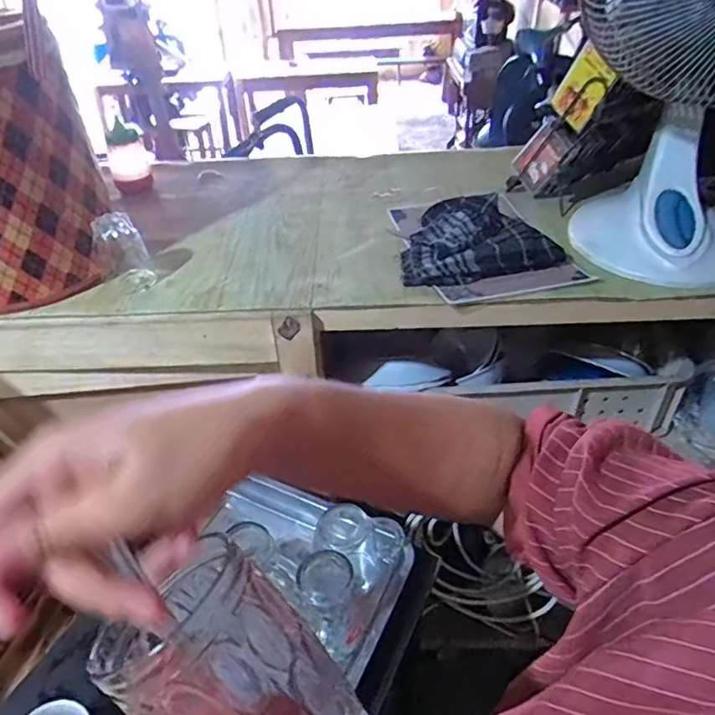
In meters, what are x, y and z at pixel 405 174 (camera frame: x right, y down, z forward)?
(0.092, -0.349, 1.090)

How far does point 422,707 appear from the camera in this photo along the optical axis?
1.391 metres

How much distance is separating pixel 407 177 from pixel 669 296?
51.9 centimetres

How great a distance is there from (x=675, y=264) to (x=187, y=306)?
25.94 inches

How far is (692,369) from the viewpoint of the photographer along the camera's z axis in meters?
1.016

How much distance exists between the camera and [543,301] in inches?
30.02

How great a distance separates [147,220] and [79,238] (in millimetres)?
299

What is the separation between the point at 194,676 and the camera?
0.221m

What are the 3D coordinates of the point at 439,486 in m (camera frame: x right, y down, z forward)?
(0.050, 0.079, 0.353)

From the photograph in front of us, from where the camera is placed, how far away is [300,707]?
24.6 cm

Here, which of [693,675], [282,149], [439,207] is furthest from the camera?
[282,149]

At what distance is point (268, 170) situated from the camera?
1118mm

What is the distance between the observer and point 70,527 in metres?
0.213

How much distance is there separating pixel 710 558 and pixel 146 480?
260mm

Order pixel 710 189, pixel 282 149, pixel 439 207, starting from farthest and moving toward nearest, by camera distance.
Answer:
pixel 282 149
pixel 710 189
pixel 439 207

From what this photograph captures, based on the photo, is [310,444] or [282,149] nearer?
[310,444]

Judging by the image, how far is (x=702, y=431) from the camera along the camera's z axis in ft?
3.219

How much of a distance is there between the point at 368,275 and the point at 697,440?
64.5cm

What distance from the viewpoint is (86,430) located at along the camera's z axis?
22.5 centimetres

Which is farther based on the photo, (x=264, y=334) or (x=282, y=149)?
(x=282, y=149)

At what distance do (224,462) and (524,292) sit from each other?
2.020 ft

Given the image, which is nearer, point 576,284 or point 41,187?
point 41,187

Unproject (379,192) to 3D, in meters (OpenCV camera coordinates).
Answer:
(0.041, -0.303, 1.054)
